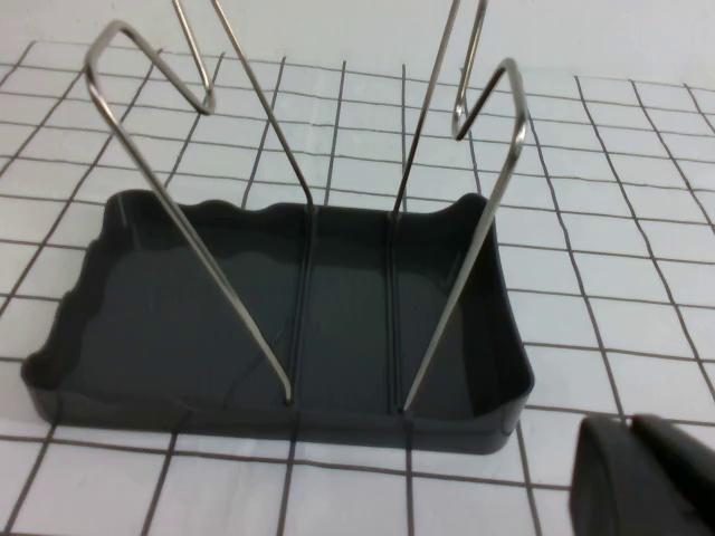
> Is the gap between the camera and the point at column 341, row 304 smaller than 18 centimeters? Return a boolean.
False
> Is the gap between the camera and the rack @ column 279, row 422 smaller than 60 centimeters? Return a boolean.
True
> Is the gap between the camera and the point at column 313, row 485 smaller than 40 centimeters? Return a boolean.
True
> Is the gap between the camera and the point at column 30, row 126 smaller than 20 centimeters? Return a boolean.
False
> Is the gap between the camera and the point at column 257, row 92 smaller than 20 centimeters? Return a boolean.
False
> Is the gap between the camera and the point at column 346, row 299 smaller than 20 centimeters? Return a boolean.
False
